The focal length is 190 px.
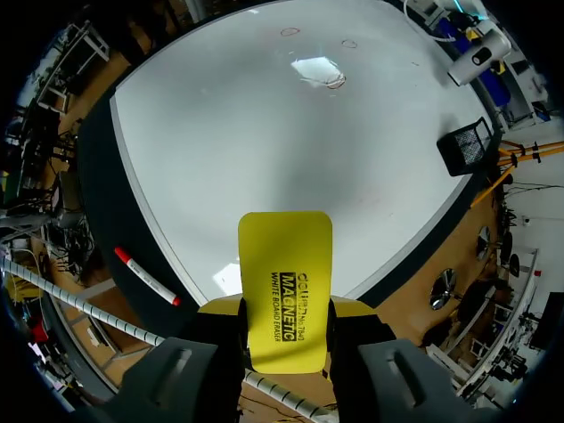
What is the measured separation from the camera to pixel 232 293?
224 mm

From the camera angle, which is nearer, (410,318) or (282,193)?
(282,193)

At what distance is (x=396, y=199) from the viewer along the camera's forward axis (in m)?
0.231

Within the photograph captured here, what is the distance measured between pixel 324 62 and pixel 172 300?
434mm

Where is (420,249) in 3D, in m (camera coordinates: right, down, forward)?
(0.222, 0.060, 0.236)

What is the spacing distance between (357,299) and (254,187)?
8.24 inches

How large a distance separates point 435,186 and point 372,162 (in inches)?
5.21

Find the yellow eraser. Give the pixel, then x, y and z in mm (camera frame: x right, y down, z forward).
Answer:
(284,283), at (1, 34, 85)

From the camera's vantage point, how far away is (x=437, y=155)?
23.4 cm

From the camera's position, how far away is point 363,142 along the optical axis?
229 millimetres

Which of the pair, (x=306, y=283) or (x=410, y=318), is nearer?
(x=306, y=283)

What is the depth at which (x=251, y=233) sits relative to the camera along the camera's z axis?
8.7 centimetres

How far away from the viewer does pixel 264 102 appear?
0.226 m

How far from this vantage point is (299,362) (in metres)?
0.083

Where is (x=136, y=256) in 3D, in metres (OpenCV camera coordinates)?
(-0.229, 0.068, 0.224)

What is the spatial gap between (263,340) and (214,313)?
3.2 cm

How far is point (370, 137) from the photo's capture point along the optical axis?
23.0 cm

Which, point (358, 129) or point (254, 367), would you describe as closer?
point (254, 367)
